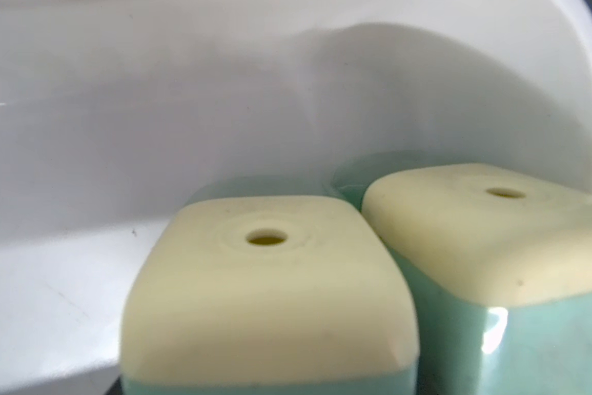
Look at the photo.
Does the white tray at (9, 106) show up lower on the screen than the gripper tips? No.
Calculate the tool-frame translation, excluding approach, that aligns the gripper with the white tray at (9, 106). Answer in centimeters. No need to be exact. Move the gripper 8 centimeters left and 5 centimeters up.
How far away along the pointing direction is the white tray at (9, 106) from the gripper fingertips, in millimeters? Around 46 millimeters forward.
